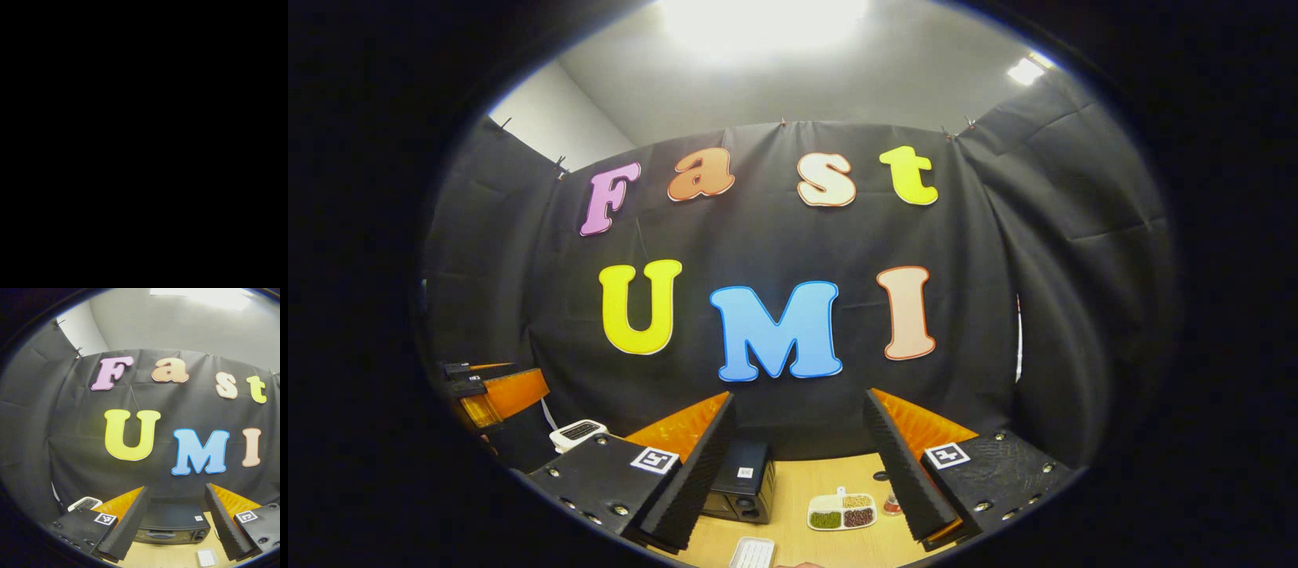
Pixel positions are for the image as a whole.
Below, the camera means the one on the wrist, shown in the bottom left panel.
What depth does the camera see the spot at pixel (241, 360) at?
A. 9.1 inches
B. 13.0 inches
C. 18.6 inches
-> C
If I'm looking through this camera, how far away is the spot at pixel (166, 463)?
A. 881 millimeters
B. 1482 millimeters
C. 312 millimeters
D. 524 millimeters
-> D
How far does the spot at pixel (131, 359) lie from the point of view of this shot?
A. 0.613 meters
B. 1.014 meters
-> A
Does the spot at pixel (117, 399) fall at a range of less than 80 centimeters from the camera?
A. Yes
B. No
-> A
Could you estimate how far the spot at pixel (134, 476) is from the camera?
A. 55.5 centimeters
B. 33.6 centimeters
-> A
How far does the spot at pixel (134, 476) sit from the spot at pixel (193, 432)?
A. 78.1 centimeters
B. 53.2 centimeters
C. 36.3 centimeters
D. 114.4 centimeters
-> C
